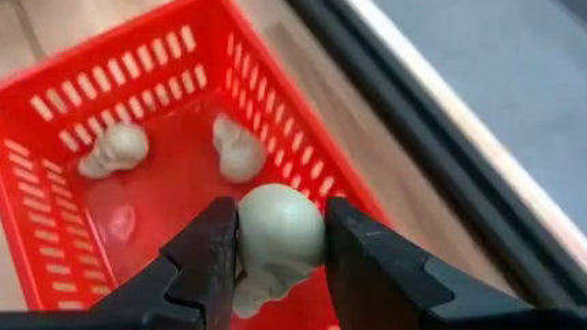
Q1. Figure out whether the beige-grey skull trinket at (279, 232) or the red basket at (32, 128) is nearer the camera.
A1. The beige-grey skull trinket

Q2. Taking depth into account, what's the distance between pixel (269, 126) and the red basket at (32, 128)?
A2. 10.3 cm

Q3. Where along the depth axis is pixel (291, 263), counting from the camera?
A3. 10.1 cm

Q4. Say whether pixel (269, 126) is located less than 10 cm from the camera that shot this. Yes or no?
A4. No

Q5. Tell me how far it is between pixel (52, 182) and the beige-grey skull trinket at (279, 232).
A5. 13.4 cm

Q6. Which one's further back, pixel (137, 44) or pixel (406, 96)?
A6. Pixel (406, 96)

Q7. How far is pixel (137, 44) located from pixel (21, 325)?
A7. 16.7 cm

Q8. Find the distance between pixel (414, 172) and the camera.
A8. 21.7 cm

